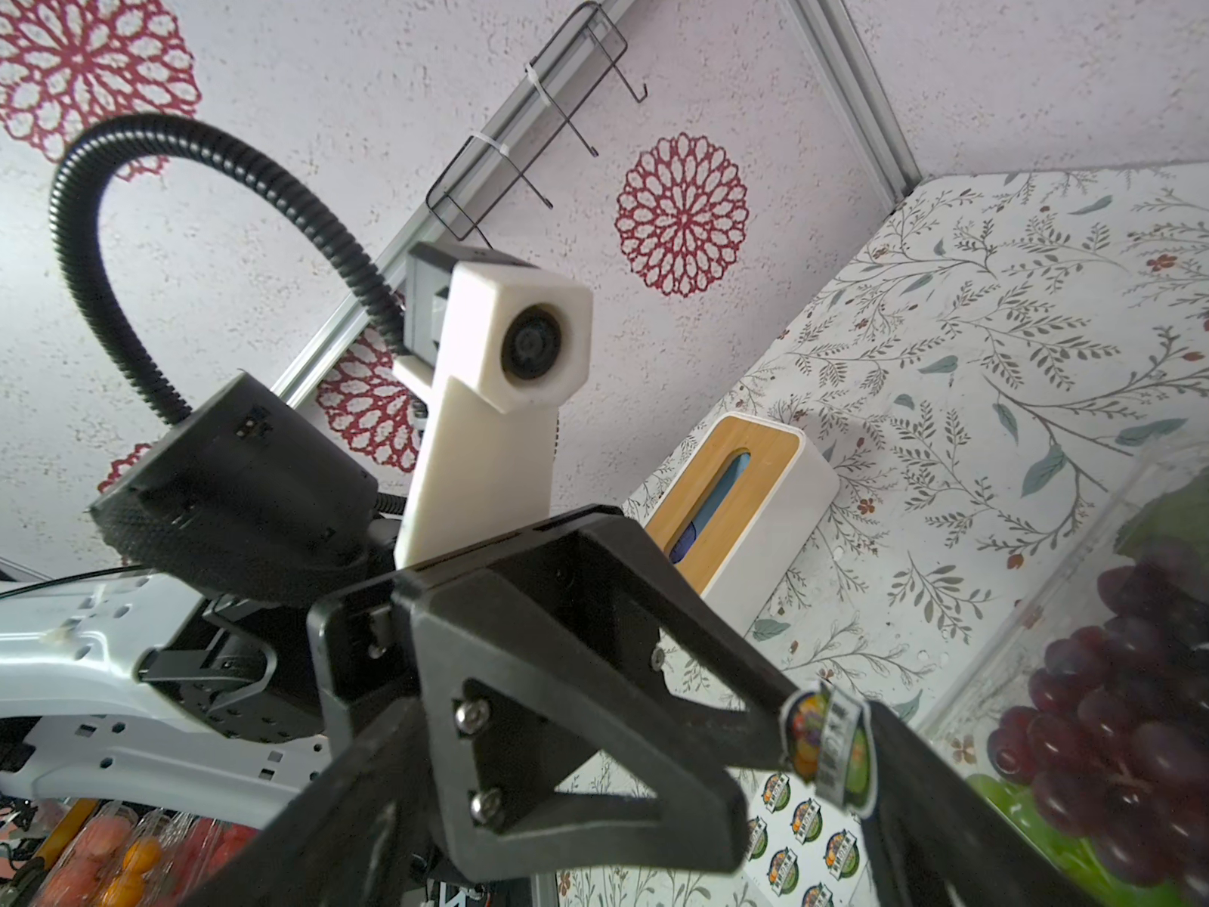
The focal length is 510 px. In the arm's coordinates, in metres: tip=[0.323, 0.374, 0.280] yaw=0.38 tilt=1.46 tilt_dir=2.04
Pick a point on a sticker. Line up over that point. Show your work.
Sticker: pixel (808, 814)
Spot straight below the gripper: (642, 733)
Offset right in the image ≈ -0.092 m (measured parallel to the ground, though from here the point appears right of the landing spot)
Offset up in the image ≈ 0.086 m (measured parallel to the ground, though from here the point appears below the landing spot)
Image right, in the arm's axes = (cos(yaw), sin(yaw)) = (cos(0.38), sin(0.38)) = (0.929, 0.371)
Image up, in the arm's axes = (-sin(yaw), cos(yaw)) = (-0.371, 0.929)
Move = offset right × image right + offset up × image up = -0.092 × (0.929, 0.371) + 0.086 × (-0.371, 0.929) = (-0.117, 0.046) m
Goal = tip + move = (0.323, 0.374) + (-0.117, 0.046) = (0.206, 0.420) m
Length of the move = √((-0.117)² + 0.046²) = 0.126 m
Lined up before the move (within 0.02 m)? 0.126 ≥ 0.02, so no
